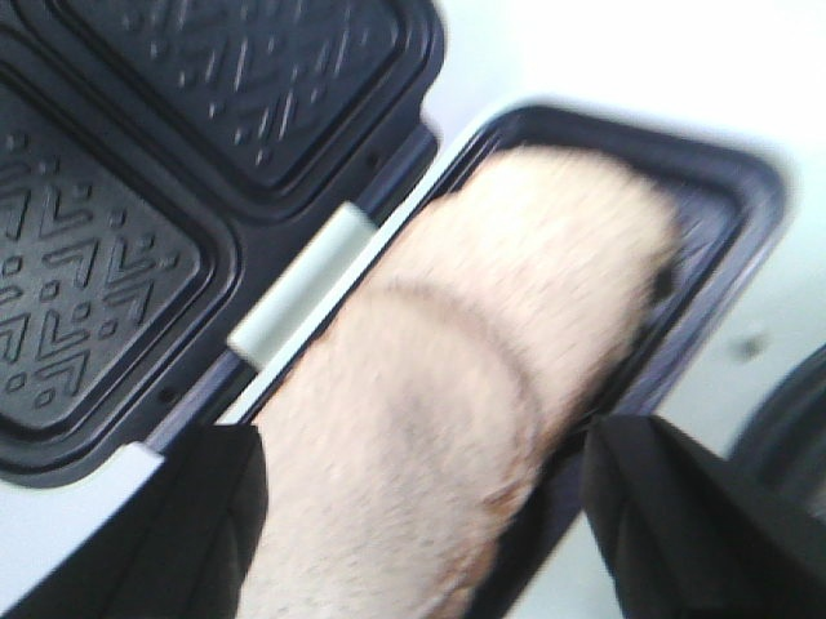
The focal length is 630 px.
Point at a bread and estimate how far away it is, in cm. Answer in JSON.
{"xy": [478, 374], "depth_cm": 19.1}
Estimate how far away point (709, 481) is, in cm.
8.2
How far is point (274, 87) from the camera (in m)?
0.25
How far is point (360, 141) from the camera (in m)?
0.28
